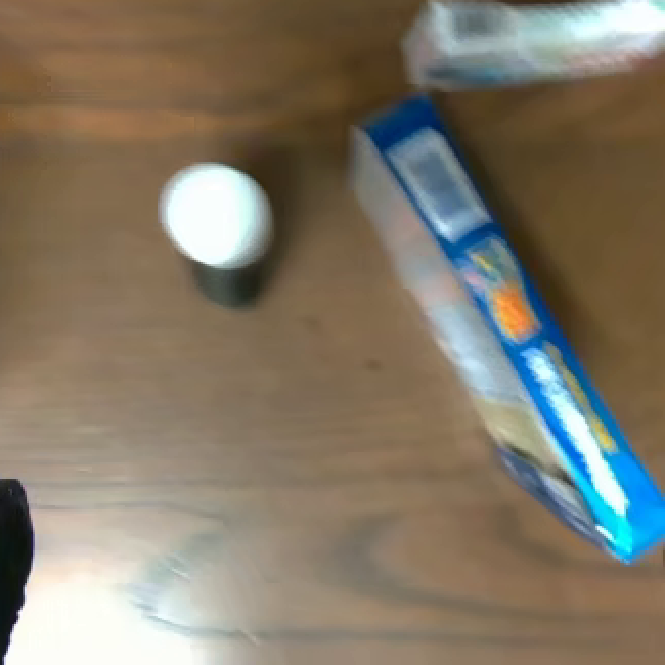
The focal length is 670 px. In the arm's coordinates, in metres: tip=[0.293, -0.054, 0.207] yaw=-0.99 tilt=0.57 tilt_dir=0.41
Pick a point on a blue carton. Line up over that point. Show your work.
Blue carton: at (565, 453)
Spot straight below the gripper: (296, 431)
Error right in the picture: about 0.084 m
Error up in the picture: about 0.000 m
Picture right, in the arm's axes = (cos(yaw), sin(yaw)) = (cos(-0.99), sin(-0.99)) = (0.549, -0.836)
Picture up, in the arm's axes = (-sin(yaw), cos(yaw)) = (0.836, 0.549)
Move = error right * picture right + error up * picture up = 0.084 * (0.549, -0.836) + 0.000 * (0.836, 0.549) = (0.046, -0.070) m
New position = tip + move = (0.293, -0.054) + (0.046, -0.070) = (0.339, -0.124) m
Distance to move = sqrt(0.046^2 + (-0.070)^2) = 0.084 m
Lined up before the move (within 0.02 m)? 0.084 >= 0.02, so no
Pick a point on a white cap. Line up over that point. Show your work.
White cap: at (215, 211)
Spot straight below the gripper: (296, 431)
Error right in the picture: about -0.030 m
Error up in the picture: about 0.074 m
Picture right, in the arm's axes = (cos(yaw), sin(yaw)) = (cos(-0.99), sin(-0.99)) = (0.549, -0.836)
Picture up, in the arm's axes = (-sin(yaw), cos(yaw)) = (0.836, 0.549)
Move = error right * picture right + error up * picture up = -0.030 * (0.549, -0.836) + 0.074 * (0.836, 0.549) = (0.045, 0.066) m
New position = tip + move = (0.293, -0.054) + (0.045, 0.066) = (0.338, 0.012) m
Distance to move = sqrt(0.045^2 + 0.066^2) = 0.080 m
Lined up before the move (within 0.02 m)? 0.080 >= 0.02, so no
